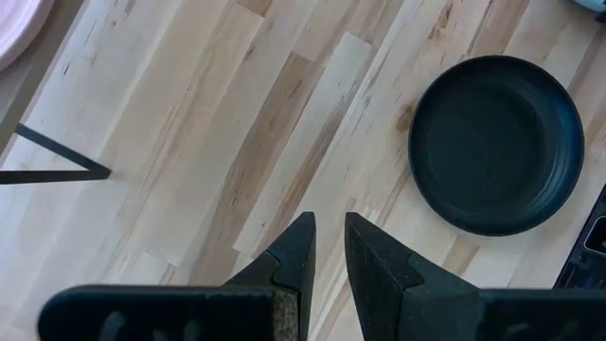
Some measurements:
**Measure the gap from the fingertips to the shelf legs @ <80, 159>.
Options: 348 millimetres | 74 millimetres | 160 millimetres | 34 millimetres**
348 millimetres

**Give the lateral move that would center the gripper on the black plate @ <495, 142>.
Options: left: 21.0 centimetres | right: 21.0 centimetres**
right: 21.0 centimetres

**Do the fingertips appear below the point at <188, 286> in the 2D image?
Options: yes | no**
no

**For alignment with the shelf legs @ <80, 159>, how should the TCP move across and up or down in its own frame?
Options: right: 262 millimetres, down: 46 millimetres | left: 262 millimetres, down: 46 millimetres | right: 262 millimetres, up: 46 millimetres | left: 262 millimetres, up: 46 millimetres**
left: 262 millimetres, down: 46 millimetres

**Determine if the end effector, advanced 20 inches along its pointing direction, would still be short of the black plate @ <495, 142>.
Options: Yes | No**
No

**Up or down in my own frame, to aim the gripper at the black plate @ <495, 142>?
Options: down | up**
down

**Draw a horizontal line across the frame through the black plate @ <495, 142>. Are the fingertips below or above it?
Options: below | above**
below

